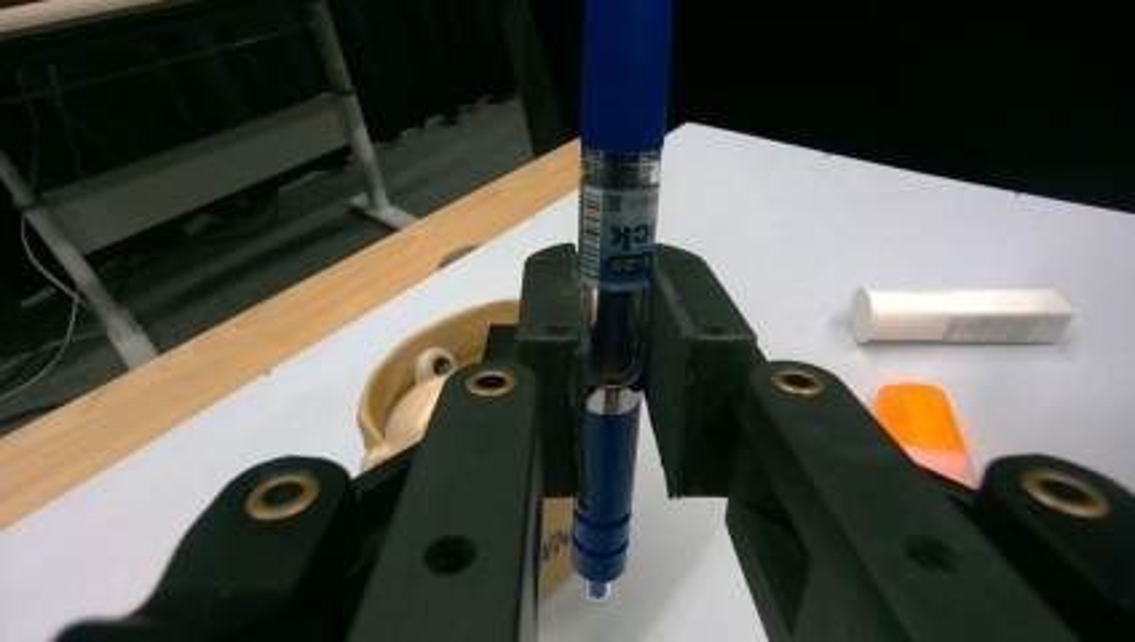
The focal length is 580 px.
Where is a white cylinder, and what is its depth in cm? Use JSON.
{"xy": [943, 314], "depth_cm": 26.5}
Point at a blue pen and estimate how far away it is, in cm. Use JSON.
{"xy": [633, 113], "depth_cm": 7.8}
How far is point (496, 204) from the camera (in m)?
0.471
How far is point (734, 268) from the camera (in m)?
0.341
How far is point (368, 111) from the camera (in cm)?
213.2
